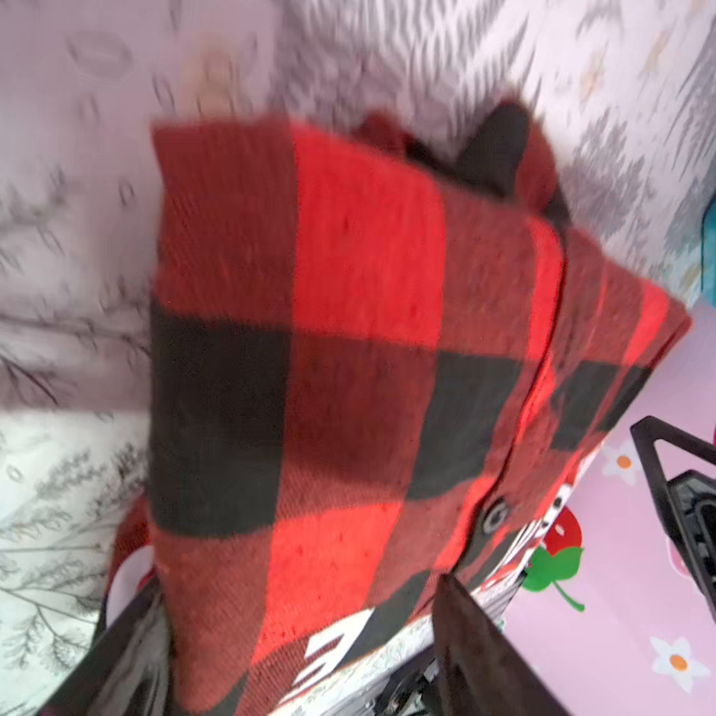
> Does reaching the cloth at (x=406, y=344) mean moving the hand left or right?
I'm going with right.
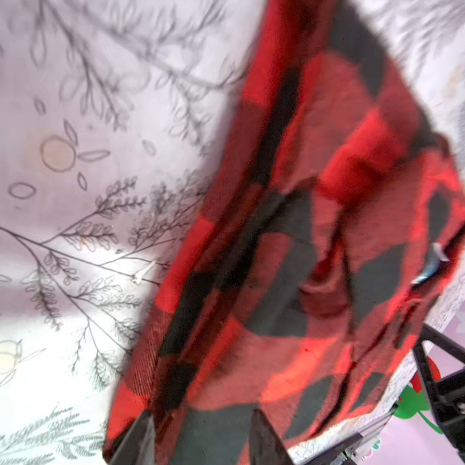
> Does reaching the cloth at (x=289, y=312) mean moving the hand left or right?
I'm going with right.
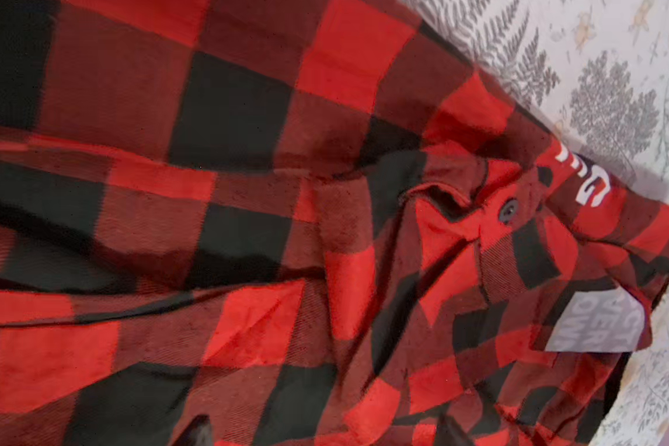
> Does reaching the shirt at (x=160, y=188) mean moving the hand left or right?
I'm going with left.
